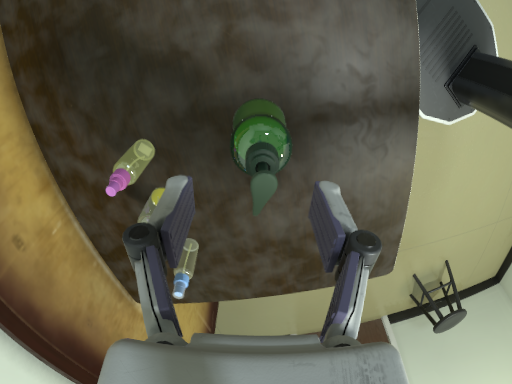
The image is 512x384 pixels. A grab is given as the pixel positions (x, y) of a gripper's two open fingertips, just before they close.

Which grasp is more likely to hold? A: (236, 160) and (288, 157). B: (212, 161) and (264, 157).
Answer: A

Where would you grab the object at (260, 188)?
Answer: [[238, 178], [287, 179]]

